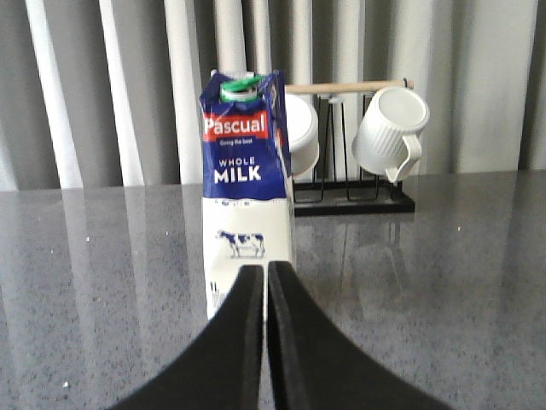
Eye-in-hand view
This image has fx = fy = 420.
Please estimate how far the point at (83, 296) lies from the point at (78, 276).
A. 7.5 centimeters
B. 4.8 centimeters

B.

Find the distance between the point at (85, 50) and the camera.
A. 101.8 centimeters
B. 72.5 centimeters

B.

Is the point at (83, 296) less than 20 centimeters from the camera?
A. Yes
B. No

B.

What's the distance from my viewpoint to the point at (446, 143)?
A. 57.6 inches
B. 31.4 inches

B.

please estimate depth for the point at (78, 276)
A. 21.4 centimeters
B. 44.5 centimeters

B.

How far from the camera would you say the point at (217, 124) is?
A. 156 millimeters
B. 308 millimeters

B.

